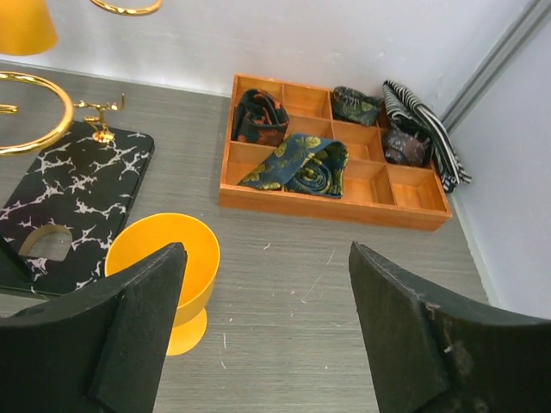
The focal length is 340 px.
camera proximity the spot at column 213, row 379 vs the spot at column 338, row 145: The spot at column 213, row 379
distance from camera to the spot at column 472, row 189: 62.1 centimetres
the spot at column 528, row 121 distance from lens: 52.3 centimetres
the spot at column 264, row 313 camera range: 41.4 centimetres
